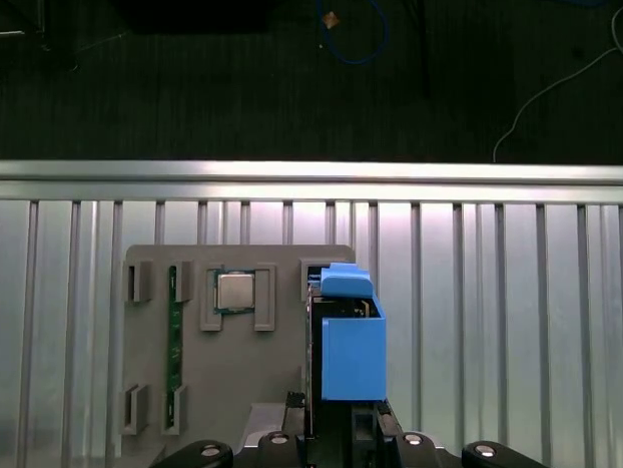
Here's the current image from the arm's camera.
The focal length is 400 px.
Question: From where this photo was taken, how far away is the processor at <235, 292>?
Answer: Approximately 345 millimetres.

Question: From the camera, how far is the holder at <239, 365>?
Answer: Approximately 350 millimetres.

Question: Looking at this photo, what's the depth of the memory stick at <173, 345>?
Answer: Approximately 333 millimetres.

